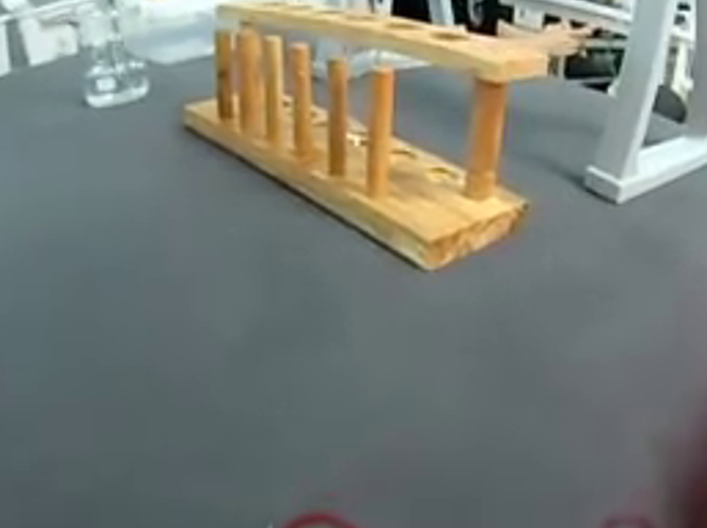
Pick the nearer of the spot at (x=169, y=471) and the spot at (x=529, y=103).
spot at (x=169, y=471)

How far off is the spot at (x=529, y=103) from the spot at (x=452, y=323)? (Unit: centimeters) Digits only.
31.3

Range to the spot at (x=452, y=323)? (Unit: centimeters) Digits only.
20.9

